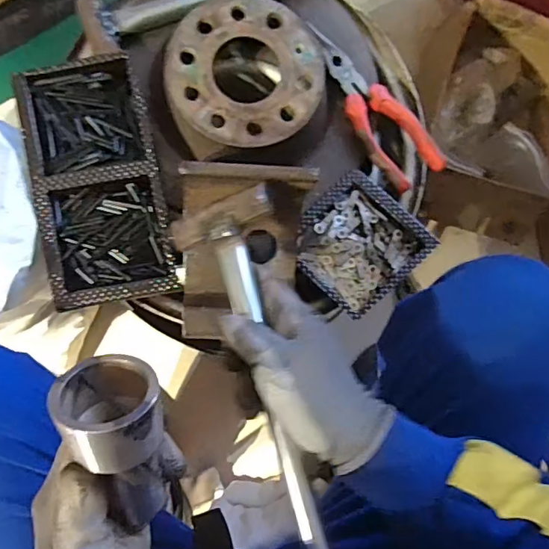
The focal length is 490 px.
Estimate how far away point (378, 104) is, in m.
0.49
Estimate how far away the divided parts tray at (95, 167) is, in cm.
45.8
